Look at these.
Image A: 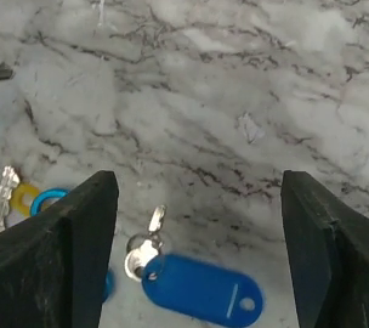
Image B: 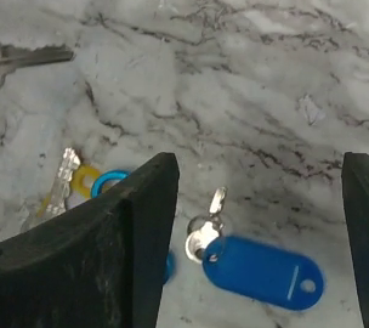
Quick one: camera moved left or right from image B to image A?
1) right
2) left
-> 1
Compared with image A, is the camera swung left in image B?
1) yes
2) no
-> 1
